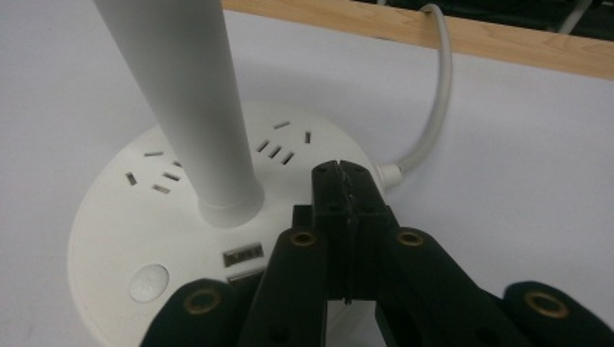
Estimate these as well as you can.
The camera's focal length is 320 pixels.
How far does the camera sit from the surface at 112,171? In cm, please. 12.6 centimeters
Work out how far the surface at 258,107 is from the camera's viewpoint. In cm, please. 14.9 centimeters
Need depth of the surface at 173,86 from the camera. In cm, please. 6.7 centimeters
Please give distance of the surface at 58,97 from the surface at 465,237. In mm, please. 251 millimeters
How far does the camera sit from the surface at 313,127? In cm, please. 14.2 centimeters
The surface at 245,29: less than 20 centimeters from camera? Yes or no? no
